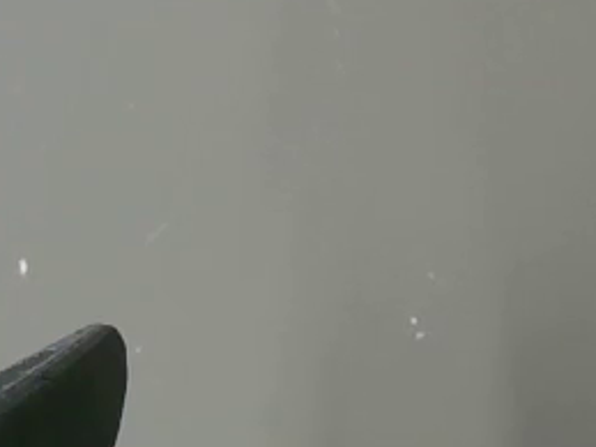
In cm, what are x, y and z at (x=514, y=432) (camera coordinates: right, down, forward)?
(6.0, 5.8, 24.6)

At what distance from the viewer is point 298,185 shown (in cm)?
31.8

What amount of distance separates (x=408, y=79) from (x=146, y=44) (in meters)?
0.133

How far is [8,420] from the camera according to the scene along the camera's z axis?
10.9 cm

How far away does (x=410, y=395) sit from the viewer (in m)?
0.267

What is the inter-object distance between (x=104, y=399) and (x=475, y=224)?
15.8 centimetres

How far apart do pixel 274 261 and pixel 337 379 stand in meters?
0.050

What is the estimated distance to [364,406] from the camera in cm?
27.5

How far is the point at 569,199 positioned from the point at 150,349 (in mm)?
158

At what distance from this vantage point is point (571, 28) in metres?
0.278

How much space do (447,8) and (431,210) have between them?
0.075 m

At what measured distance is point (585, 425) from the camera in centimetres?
23.6

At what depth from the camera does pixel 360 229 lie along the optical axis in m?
0.297

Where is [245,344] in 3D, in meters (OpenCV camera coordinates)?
(-0.017, 0.040, 0.307)

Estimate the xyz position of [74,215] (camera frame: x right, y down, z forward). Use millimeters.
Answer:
(-89, -3, 377)

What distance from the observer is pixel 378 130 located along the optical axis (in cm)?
30.7

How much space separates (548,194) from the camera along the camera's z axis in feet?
0.865
